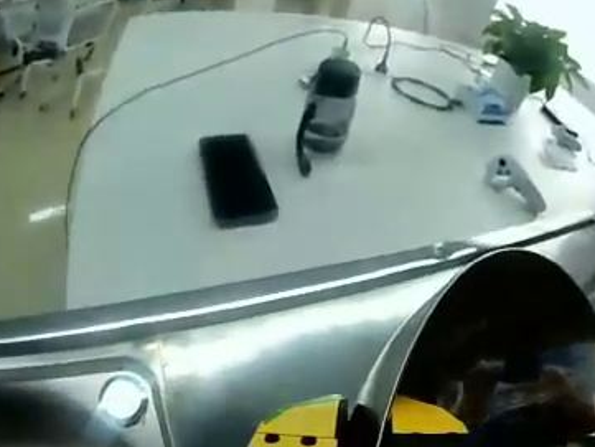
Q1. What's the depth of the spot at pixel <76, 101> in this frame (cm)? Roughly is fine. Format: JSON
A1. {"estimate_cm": 196}

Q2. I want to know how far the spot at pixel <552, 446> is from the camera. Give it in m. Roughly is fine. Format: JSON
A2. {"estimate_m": 0.13}

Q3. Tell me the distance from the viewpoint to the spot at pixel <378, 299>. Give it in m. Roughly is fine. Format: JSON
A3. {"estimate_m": 0.29}

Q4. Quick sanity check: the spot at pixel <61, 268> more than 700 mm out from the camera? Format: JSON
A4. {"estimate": true}

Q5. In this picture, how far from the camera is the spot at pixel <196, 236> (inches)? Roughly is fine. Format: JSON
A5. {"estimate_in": 15}

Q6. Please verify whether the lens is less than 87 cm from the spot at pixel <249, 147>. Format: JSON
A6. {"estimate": true}

